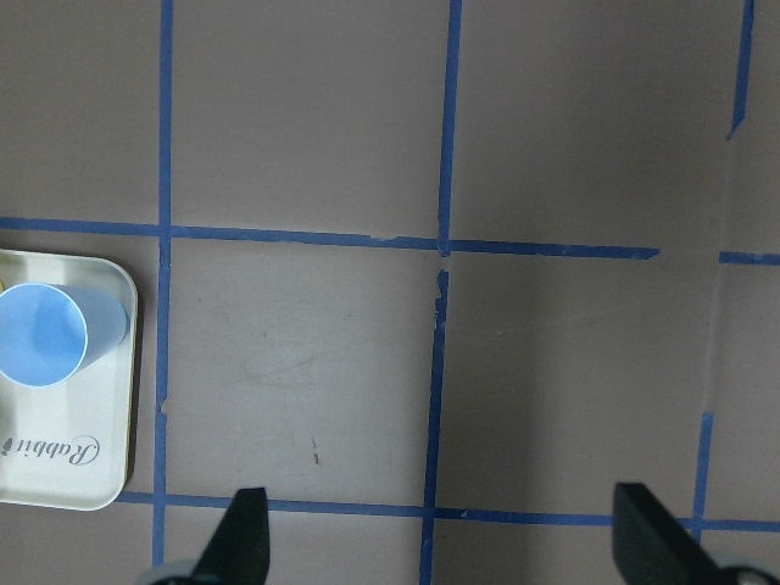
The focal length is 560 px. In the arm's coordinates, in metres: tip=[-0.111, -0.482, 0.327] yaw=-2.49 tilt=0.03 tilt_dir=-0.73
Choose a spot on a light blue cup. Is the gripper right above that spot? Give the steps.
Light blue cup: pixel (57, 328)
Where the gripper would land: (410, 330)
Error right in the picture ≈ -0.297 m
Error up in the picture ≈ 0.008 m
Picture right, in the arm's axes = (cos(yaw), sin(yaw)) = (cos(-2.49), sin(-2.49)) = (-0.795, -0.606)
Picture up, in the arm's axes = (-sin(yaw), cos(yaw)) = (0.606, -0.795)
Move = error right × picture right + error up × picture up = -0.297 × (-0.795, -0.606) + 0.008 × (0.606, -0.795) = (0.241, 0.174) m
Target = tip + move = (-0.111, -0.482) + (0.241, 0.174) = (0.130, -0.308) m
Distance to move = √(0.241² + 0.174²) = 0.297 m
Lined up (within 0.02 m)? 0.297 ≥ 0.02, so no
